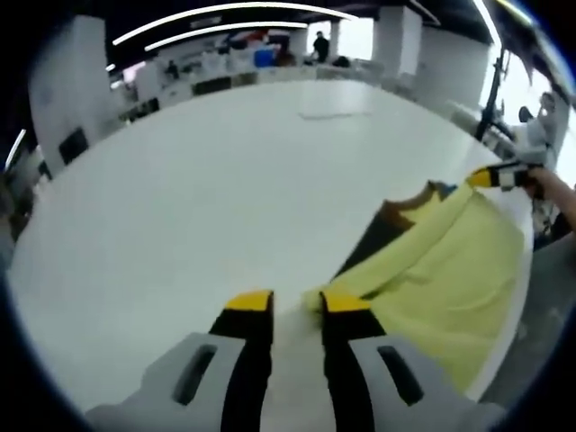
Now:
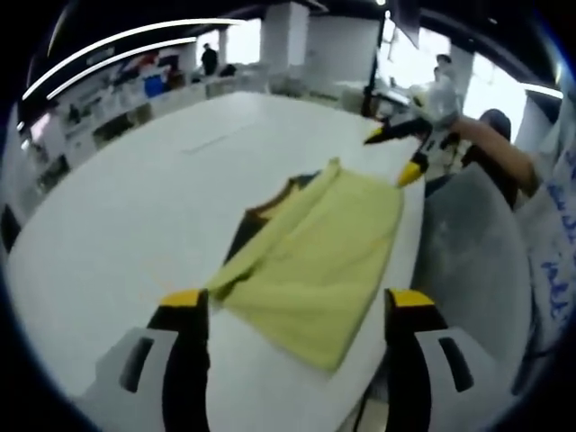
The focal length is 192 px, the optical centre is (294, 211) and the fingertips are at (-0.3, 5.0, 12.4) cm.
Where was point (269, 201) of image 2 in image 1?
[410, 200]
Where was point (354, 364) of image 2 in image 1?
out of view
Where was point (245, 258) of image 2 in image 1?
[381, 268]
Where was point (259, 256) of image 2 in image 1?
[398, 272]
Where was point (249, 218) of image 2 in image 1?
[386, 214]
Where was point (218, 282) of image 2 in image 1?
[341, 291]
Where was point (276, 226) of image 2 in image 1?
[419, 236]
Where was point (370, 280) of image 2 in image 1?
[487, 336]
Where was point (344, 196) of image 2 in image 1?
[479, 224]
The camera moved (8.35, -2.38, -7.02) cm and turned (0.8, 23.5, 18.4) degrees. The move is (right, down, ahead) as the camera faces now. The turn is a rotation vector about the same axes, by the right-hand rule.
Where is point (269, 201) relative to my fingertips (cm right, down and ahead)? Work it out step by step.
In image 1: (410, 200)
Lens distortion: too large to triangulate
Depth ~ 33.2 cm
Right of the camera = (x - centre x) * depth / focal length = (269 - 294) * 33.2 / 192 = -4.3 cm
Down from the camera = (y - centre y) * depth / focal length = (201 - 211) * 33.2 / 192 = -1.7 cm
Offset = (right, down, depth) - fingertips = (-4.3, -1.7, 33.2) - (-0.3, 5.0, 12.4) = (-4.0, -6.7, 20.8) cm
Would the fingertips close on that exact spot? no
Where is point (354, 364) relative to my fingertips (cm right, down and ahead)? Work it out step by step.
In image 1: out of view, so can't triangulate
Depth ~ 15.6 cm
Right of the camera ~ 6.6 cm
Down from the camera ~ 17.0 cm
Offset = (right, down, depth) - fingertips = (6.6, 17.0, 15.6) - (-0.3, 5.0, 12.4) = (6.9, 12.0, 3.2) cm
Would the fingertips close on that exact spot? no
